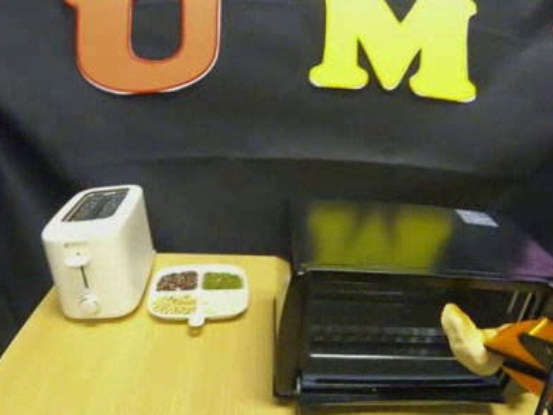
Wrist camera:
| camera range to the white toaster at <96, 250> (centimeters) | 54 |
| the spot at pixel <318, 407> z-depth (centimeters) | 45 |
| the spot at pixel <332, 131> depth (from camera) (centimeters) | 82 |
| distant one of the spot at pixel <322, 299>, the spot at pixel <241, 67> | spot at pixel <241, 67> |
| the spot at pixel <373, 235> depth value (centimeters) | 48 |
